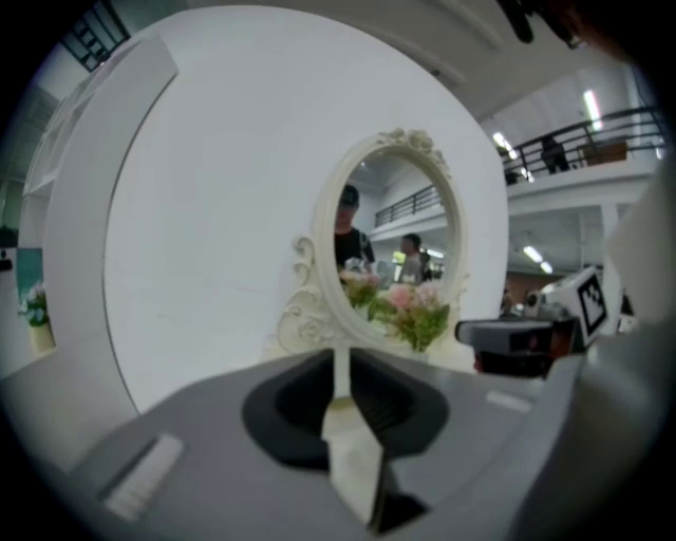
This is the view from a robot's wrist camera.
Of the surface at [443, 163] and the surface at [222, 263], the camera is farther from the surface at [443, 163].
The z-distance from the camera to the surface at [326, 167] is 39 cm.
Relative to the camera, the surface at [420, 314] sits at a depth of 25 cm.
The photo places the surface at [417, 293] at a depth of 24 cm.
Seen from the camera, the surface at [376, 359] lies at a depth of 8 cm.
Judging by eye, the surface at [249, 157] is 34 cm from the camera.
